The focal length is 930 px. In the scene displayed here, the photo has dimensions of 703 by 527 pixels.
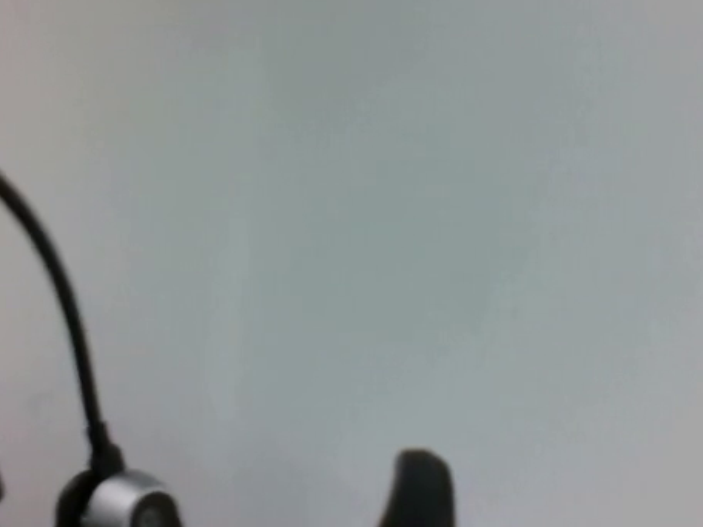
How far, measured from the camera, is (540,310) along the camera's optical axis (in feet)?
1.713

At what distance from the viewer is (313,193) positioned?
57.7 cm

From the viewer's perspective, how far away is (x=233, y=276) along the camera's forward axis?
0.642m

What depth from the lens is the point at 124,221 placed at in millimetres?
597

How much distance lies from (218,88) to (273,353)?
0.605 ft

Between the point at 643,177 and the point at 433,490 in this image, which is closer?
the point at 433,490

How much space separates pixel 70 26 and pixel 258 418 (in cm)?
27.0

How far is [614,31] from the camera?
1.645ft

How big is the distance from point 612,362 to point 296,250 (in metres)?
0.202

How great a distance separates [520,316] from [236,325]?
20.1 cm

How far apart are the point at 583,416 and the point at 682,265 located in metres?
0.098

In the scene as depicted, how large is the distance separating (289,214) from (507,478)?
20.7cm

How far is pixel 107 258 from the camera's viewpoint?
0.592 metres

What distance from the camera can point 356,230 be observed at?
0.565m

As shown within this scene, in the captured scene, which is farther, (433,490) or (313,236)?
(313,236)

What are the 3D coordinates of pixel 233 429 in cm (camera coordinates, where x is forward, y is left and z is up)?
(62.9, 7.9, -11.2)

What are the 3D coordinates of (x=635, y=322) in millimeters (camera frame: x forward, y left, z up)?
(502, -152, -32)

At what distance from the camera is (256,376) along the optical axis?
60.1cm

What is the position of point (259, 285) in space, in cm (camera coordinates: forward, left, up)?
(59.9, 5.9, -1.4)

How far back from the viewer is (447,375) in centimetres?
54.5

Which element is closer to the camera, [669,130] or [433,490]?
[433,490]
